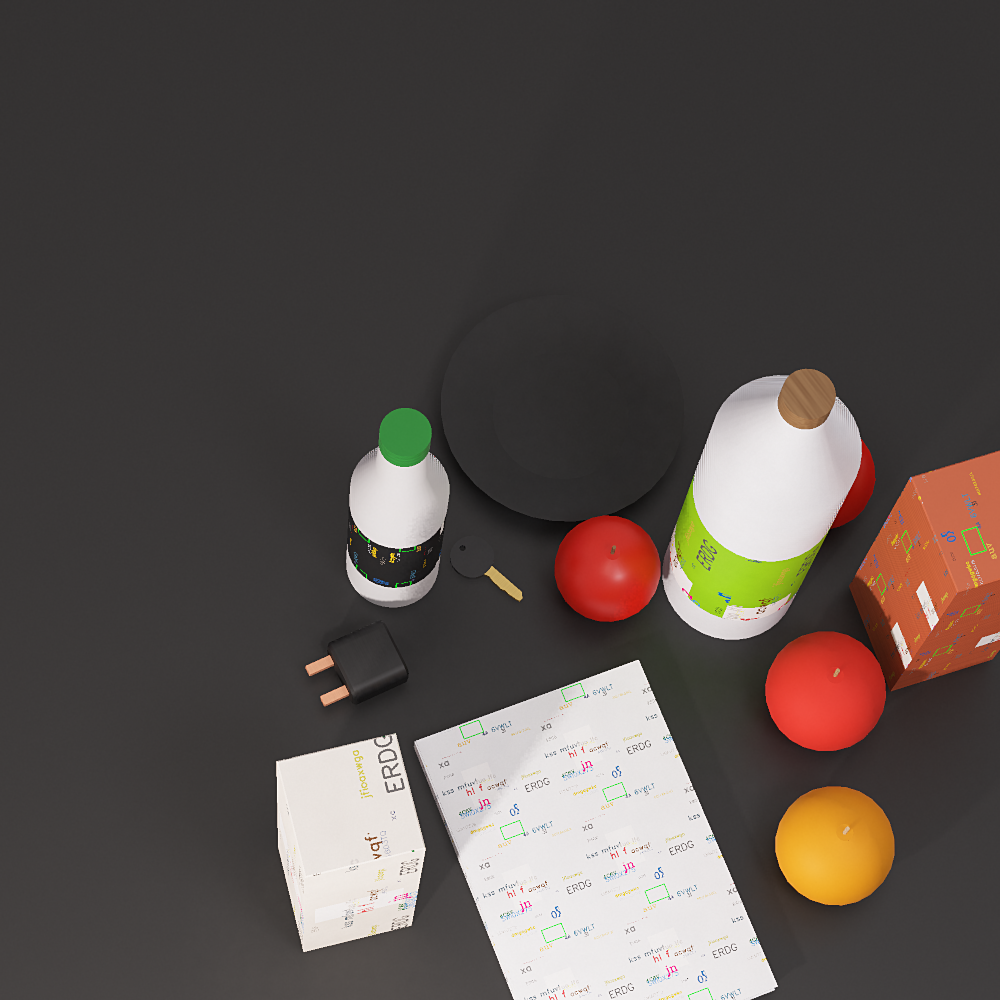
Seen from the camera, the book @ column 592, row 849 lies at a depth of one hundred eighty-one centimetres.
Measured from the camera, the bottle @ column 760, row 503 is one hundred sixty-five centimetres away.
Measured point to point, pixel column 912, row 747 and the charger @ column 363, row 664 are thirty-six centimetres apart.
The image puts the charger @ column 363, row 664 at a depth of one hundred eighty-three centimetres.
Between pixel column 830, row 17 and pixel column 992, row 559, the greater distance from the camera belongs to pixel column 830, row 17.
